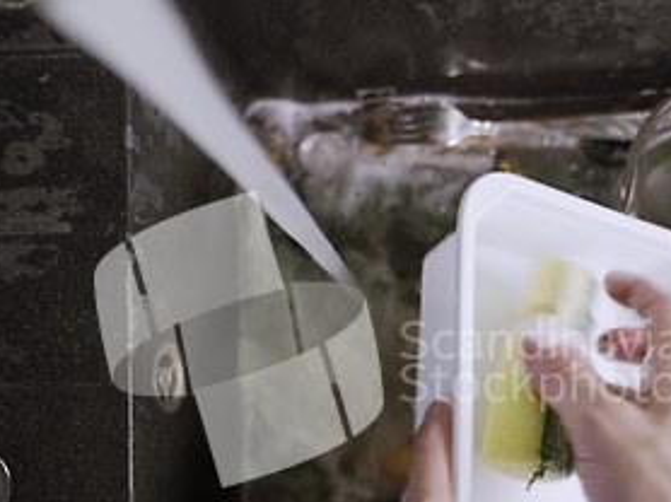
What size is the green sponge at (x=510, y=394) along its longest edge?
A: 107 millimetres
B: 69 millimetres
Answer: A
What size is the metal fork at (x=488, y=131) along its longest edge?
A: 642 millimetres
B: 314 millimetres
C: 153 millimetres
D: 1312 millimetres
Answer: C
Out of the metal fork at (x=488, y=131) and the white plastic container at (x=467, y=358), which is closer in?
A: the white plastic container
B: the metal fork
Answer: A
